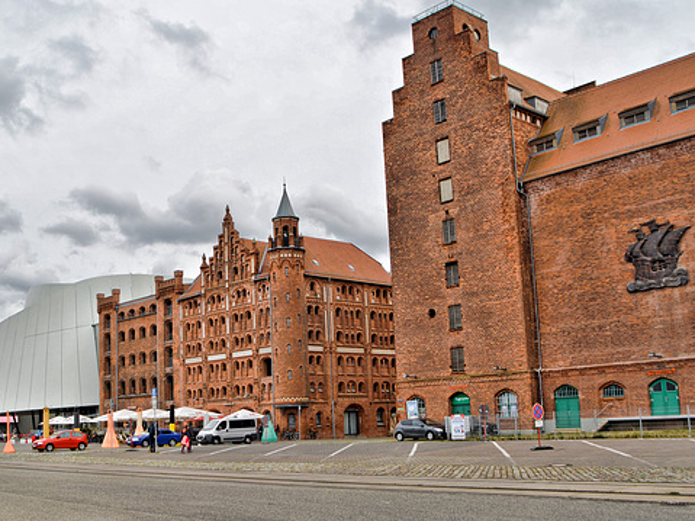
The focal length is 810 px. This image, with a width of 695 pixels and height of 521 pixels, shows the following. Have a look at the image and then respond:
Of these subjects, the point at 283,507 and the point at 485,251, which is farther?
the point at 485,251

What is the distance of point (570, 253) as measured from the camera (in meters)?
50.3

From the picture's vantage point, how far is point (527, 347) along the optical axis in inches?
2000

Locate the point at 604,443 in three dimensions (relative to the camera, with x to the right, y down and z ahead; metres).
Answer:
(11.41, 8.13, 36.79)

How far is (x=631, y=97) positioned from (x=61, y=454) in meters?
41.3

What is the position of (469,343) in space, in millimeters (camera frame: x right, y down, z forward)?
(8001, 5441, 53997)

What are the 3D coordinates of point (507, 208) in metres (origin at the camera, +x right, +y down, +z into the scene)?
(10.17, -3.34, 52.54)

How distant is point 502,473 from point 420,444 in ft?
61.5

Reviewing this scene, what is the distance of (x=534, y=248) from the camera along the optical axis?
172ft

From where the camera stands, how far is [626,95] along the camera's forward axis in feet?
171

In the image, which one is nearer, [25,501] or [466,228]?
[25,501]

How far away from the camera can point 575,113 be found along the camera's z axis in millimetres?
54467

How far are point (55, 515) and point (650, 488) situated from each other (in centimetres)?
1275

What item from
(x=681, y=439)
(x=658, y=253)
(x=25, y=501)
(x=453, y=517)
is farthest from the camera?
(x=658, y=253)

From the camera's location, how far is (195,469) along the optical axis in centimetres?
3109

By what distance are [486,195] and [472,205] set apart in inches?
50.6

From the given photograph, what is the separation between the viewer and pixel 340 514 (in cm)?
1533

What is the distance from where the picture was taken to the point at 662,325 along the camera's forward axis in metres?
45.6

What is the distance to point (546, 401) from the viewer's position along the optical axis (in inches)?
1991

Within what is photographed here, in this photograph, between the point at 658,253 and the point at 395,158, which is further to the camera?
the point at 395,158

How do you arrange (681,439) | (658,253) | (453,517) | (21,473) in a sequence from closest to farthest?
(453,517)
(21,473)
(681,439)
(658,253)

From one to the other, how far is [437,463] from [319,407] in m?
49.8

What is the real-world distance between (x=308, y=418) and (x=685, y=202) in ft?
138
